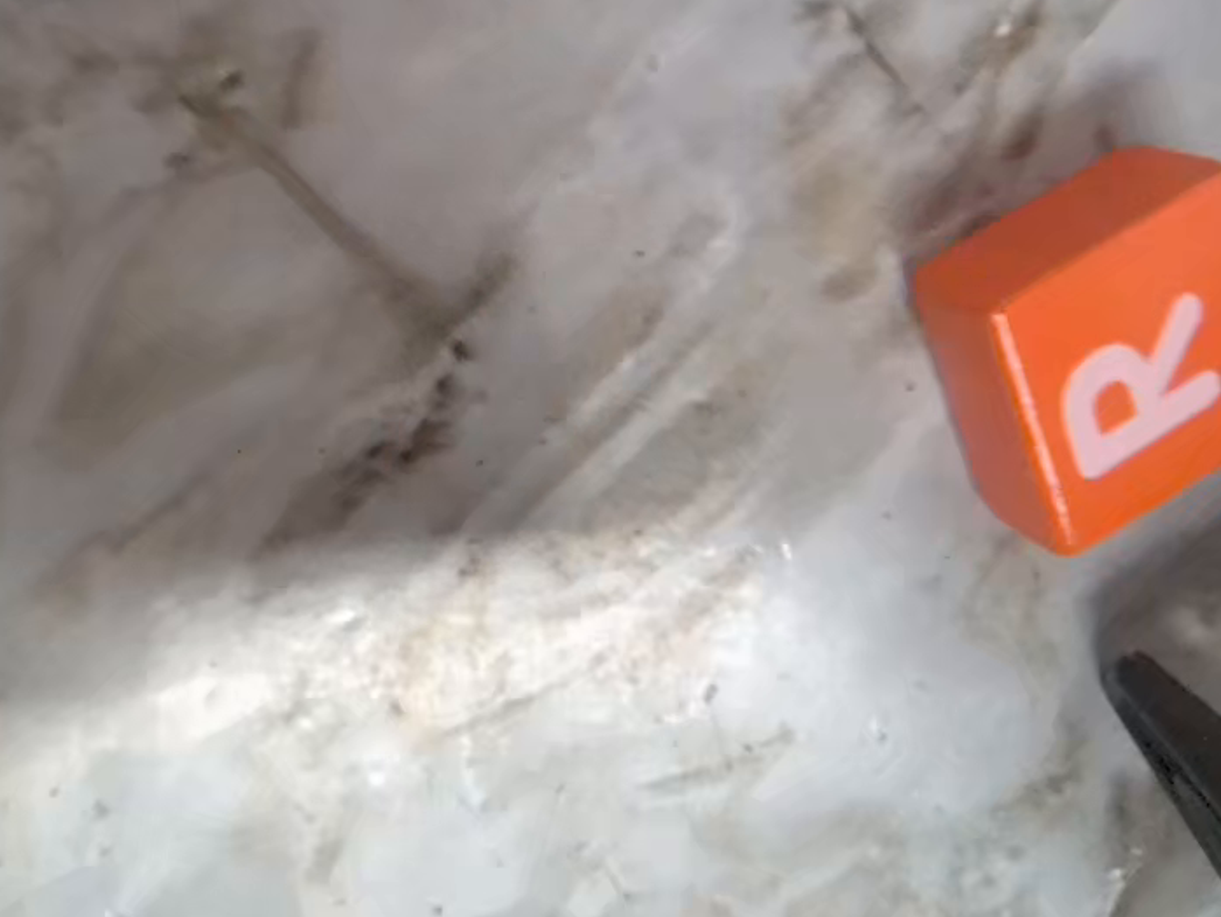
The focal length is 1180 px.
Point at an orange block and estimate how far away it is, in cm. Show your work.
Location: (1088, 310)
Edge pixels: (1033, 202), (1195, 482)
Size in the image = sqrt((1195 - 1033)^2 + (482 - 202)^2) = 323 px
Real size ≈ 3.3 cm
Distance from the camera = focal length * real size / size in the image = 1180 * 3.3 / 323 = 12.1 cm
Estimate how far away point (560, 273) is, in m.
0.120
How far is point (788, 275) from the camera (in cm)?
12.6
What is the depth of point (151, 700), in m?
0.122
